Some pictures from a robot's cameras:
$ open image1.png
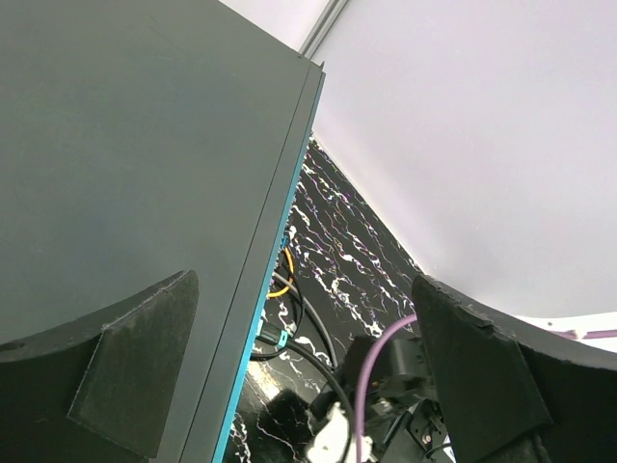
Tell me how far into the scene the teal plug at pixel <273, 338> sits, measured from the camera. Approximately 590mm
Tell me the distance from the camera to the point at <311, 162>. Approximately 878mm
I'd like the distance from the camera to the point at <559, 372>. Approximately 64mm
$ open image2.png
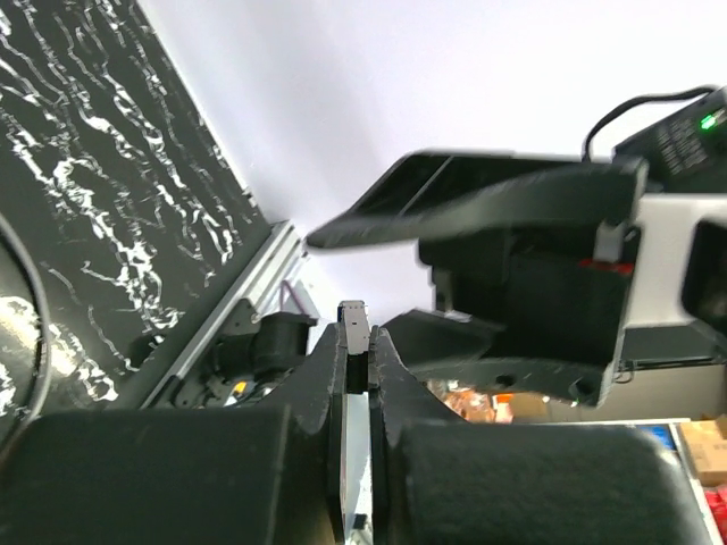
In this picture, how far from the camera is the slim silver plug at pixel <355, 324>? Approximately 156mm
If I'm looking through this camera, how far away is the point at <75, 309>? Approximately 435mm
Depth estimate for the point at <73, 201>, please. Approximately 454mm
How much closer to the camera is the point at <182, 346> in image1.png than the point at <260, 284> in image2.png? 583mm
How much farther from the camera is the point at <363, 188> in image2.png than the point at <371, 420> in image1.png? 332mm
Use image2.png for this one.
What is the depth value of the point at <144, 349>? Approximately 500mm
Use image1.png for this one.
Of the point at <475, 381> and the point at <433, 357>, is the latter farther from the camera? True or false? True
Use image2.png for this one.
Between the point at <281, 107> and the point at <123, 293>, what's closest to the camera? The point at <123, 293>
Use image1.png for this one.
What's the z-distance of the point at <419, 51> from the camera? Approximately 780mm
